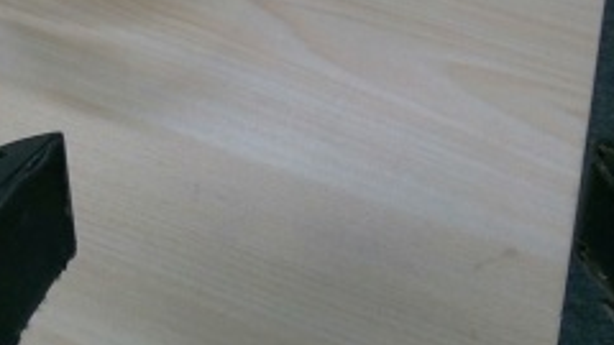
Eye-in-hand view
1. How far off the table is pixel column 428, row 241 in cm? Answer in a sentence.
Its height is 0.0 cm.
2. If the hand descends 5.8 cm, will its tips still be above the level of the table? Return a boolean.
true
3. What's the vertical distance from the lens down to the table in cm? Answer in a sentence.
It's 19.9 cm up.
